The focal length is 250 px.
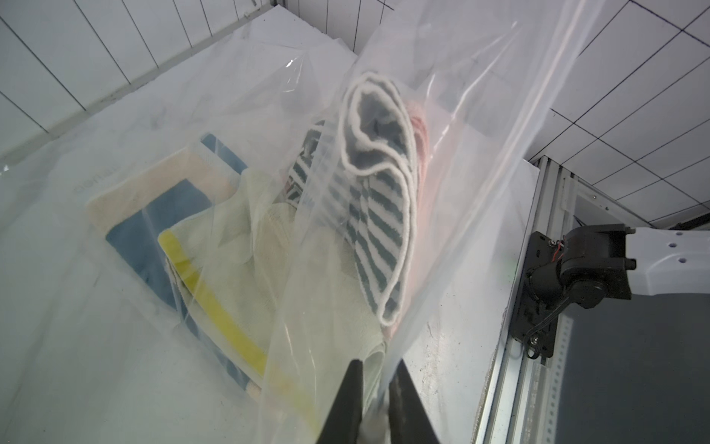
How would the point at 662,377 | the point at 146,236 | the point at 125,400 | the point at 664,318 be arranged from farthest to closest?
1. the point at 664,318
2. the point at 662,377
3. the point at 146,236
4. the point at 125,400

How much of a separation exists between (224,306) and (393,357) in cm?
29.4

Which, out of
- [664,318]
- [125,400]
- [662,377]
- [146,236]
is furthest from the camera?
[664,318]

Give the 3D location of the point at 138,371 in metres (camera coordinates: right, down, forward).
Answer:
(-0.236, 0.153, 0.285)

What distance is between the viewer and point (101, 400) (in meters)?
0.270

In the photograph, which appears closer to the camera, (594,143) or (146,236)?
(146,236)

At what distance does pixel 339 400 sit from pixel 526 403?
416 millimetres

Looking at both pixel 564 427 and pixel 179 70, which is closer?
pixel 564 427

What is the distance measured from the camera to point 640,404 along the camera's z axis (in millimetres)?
371

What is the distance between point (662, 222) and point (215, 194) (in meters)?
0.879

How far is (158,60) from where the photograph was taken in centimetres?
46.3

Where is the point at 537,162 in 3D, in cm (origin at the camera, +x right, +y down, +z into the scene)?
(42.7, -12.9, 57.9)

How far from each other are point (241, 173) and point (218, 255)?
0.413 ft

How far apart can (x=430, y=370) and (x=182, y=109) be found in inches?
21.03

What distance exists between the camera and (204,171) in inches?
15.32

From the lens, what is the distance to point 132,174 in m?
0.366

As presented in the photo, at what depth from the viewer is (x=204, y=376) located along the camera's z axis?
0.293m

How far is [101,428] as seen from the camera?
26.2cm

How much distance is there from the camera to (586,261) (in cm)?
30.7

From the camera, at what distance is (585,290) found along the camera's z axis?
0.313 m

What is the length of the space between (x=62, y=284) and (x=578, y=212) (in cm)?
82.8

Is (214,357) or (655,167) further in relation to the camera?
(655,167)

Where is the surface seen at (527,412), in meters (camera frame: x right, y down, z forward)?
(0.239, 0.248, 0.342)
